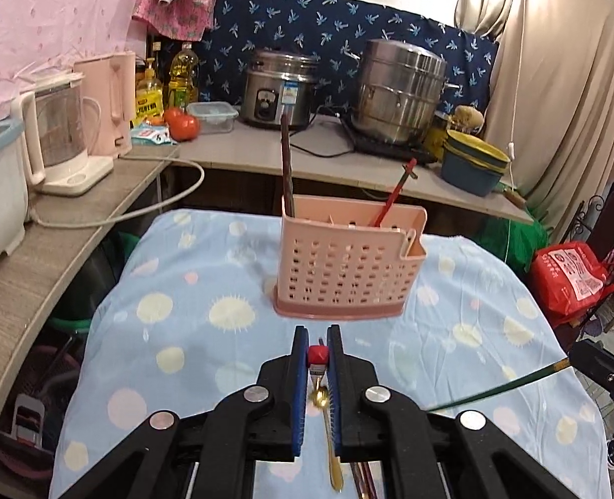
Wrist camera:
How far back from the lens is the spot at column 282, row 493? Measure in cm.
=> Somewhere near 22 cm.
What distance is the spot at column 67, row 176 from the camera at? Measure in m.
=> 0.45 m.
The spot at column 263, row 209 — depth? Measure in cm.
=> The camera is 92 cm from the spot at column 263, row 209.
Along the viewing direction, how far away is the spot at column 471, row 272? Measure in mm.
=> Maybe 505 mm.
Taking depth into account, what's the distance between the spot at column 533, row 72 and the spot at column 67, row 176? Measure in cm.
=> Straight line: 153 cm.
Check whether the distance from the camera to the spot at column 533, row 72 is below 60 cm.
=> No.
